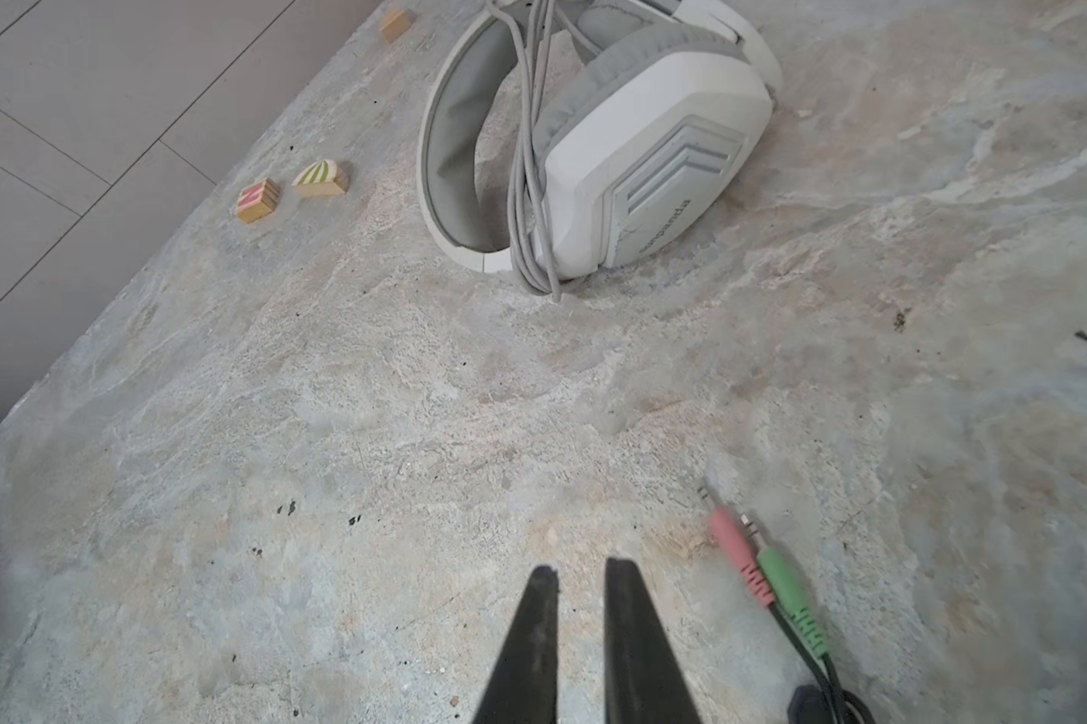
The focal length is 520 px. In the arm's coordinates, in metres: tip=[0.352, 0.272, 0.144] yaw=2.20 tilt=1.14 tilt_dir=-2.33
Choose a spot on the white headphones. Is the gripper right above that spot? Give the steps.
White headphones: pixel (631, 151)
Going straight down, the gripper lands at: (702, 648)
Gap right in the image ≈ 0.011 m (measured in the arm's xy plane; from this camera angle, the point appears left of the landing spot)
Gap up in the image ≈ 0.148 m
Image right, in the arm's axes = (cos(yaw), sin(yaw)) = (cos(2.20), sin(2.20)) = (-0.589, 0.808)
Image up, in the arm's axes = (-sin(yaw), cos(yaw)) = (-0.808, -0.589)
Move = gap right · image right + gap up · image up = 0.011 · (-0.589, 0.808) + 0.148 · (-0.808, -0.589) = (-0.126, -0.078) m
Goal = tip + move = (0.352, 0.272) + (-0.126, -0.078) = (0.226, 0.194) m
Distance to move = √((-0.126)² + (-0.078)²) = 0.148 m
Lined up (within 0.02 m)? 0.148 ≥ 0.02, so no
